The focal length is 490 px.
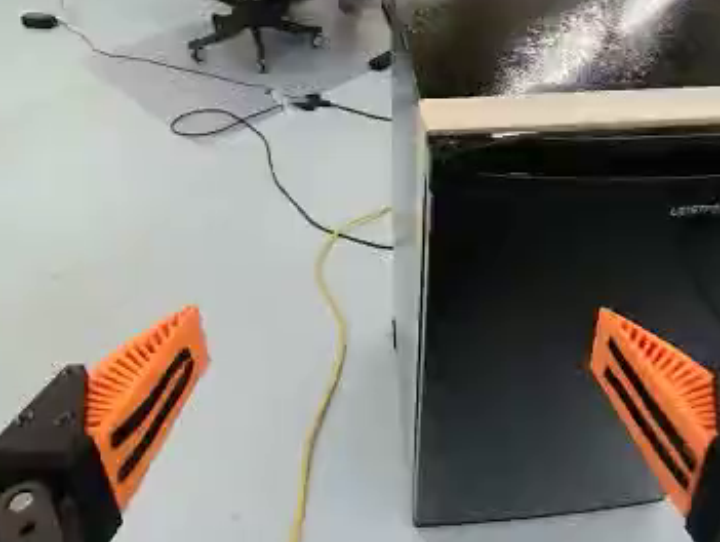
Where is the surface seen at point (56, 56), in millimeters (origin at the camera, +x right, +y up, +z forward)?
(-1481, 1051, 2402)

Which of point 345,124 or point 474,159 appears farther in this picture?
point 345,124

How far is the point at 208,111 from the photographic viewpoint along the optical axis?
1.957m

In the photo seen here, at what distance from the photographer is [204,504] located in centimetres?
95.7

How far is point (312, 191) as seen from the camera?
1.574m

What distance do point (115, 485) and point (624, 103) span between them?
41.7cm

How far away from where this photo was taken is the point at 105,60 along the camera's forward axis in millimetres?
2345

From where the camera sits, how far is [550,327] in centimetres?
49.2

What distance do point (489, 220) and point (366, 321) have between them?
844 mm

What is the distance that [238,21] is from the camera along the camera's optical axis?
7.758 feet

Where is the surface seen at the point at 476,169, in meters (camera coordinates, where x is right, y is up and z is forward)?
(0.088, 0.077, 0.358)

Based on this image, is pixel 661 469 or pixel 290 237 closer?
pixel 661 469

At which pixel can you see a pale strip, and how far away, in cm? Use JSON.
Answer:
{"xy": [677, 105], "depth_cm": 37.2}

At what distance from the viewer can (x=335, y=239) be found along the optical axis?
1.415 metres

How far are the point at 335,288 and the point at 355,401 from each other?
12.69 inches

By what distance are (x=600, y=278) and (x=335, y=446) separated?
71.3 cm

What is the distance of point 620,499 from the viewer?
863 millimetres

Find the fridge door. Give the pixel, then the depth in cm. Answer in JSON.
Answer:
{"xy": [554, 290], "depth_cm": 45.0}

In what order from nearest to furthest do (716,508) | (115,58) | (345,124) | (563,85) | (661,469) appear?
(716,508)
(661,469)
(563,85)
(345,124)
(115,58)
